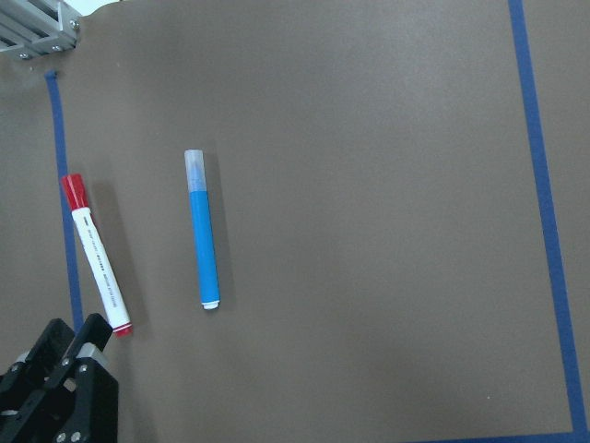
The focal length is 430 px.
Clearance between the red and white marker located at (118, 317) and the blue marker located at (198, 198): 6.8 centimetres
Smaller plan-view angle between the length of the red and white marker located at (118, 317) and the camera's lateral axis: 67 deg
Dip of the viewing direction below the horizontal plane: 80 deg
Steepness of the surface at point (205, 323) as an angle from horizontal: 0 deg
